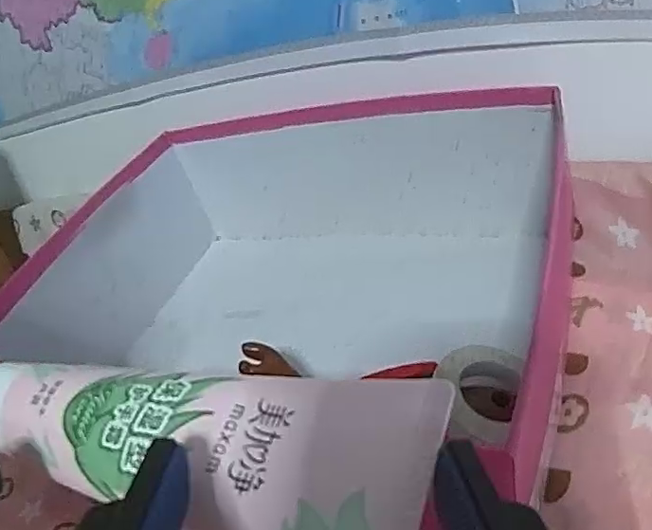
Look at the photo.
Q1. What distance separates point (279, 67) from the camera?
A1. Roughly 40.3cm.

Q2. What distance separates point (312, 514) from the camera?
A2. Roughly 11.0cm.

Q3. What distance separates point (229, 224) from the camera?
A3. Roughly 47.0cm.

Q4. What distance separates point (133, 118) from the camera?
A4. Roughly 48.5cm.

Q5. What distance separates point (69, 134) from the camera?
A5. Roughly 52.8cm.

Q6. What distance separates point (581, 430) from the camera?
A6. Roughly 24.8cm.

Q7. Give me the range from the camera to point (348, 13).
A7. Roughly 35.9cm.

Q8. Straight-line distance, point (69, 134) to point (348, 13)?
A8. Roughly 31.8cm.

